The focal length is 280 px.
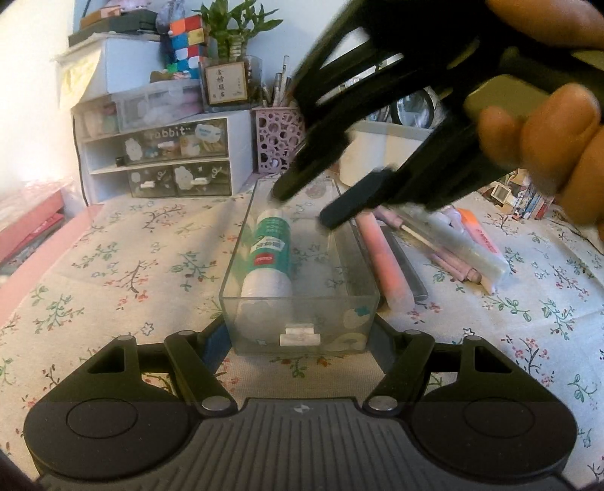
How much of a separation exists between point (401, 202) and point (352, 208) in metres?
0.028

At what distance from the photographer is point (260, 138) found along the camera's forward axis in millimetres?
373

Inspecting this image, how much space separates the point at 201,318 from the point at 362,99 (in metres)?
0.148

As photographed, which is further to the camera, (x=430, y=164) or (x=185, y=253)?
(x=185, y=253)

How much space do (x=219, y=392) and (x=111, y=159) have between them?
0.375 m

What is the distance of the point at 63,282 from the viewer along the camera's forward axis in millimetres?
185

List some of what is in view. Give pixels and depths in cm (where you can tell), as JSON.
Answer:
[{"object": "floral tablecloth", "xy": [132, 264], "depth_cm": 20.7}, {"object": "clear plastic drawer tray", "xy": [355, 261]}, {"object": "pink pen-shaped bar", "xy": [383, 261], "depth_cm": 18.7}, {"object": "clear wrapped packet", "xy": [468, 246]}, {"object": "white-and-green glue stick", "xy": [269, 257]}, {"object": "orange highlighter", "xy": [478, 227], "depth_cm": 24.5}]

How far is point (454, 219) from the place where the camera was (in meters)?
0.251

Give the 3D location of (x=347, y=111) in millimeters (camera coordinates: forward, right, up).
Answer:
(97, 18, 54)

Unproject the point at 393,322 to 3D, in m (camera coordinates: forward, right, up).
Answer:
(0.163, 0.057, -0.042)

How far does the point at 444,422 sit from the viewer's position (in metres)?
0.048

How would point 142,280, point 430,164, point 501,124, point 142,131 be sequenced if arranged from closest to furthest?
point 501,124, point 430,164, point 142,280, point 142,131

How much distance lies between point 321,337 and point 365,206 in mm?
73

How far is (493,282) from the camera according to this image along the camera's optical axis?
0.580ft

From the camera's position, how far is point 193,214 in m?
0.279

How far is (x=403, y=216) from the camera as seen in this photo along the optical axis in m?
0.249

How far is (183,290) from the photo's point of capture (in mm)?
184

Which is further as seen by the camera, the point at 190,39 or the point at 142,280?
the point at 190,39
